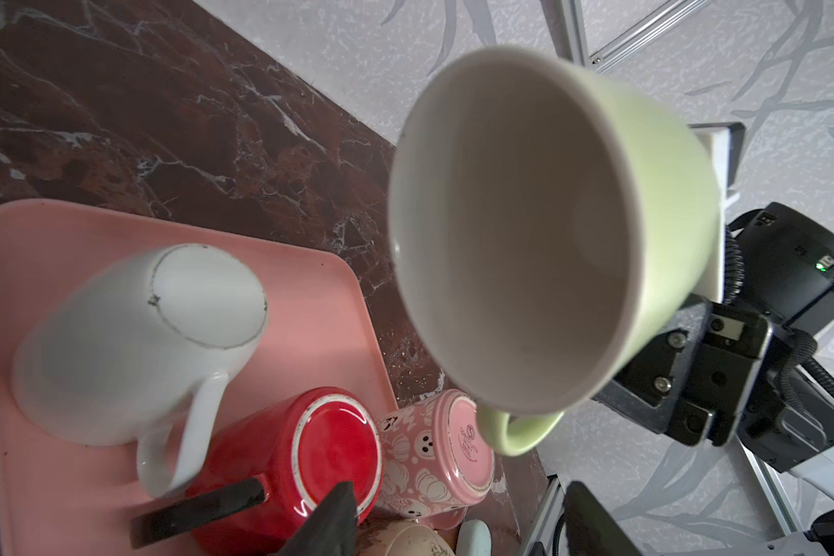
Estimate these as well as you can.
- With sorted(objs, key=lambda o: -o.x), would the mug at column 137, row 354 appear before or after a detection at the image's centre column?
- after
- If you guide a person sharing the camera's view toward the mug by clock directions, with 12 straight ahead, is it closer to 3 o'clock or 9 o'clock?
- 9 o'clock
